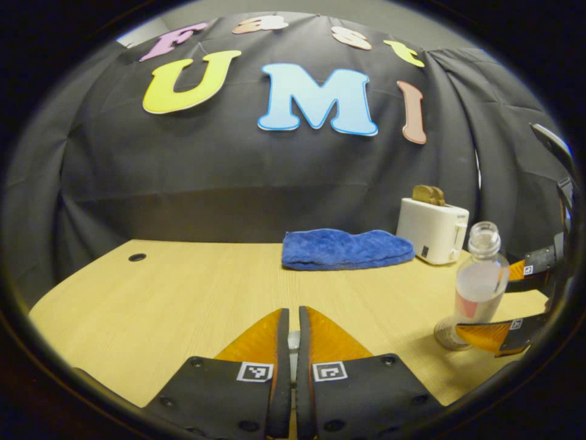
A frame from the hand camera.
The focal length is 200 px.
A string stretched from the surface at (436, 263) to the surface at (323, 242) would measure 32 cm.
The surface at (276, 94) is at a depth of 48 cm.
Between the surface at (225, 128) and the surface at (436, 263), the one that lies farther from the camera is the surface at (225, 128).
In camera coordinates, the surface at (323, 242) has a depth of 53 cm.
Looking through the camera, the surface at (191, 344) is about 18 cm away.
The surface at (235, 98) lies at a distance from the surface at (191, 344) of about 68 cm.
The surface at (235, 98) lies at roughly 47 cm from the camera.
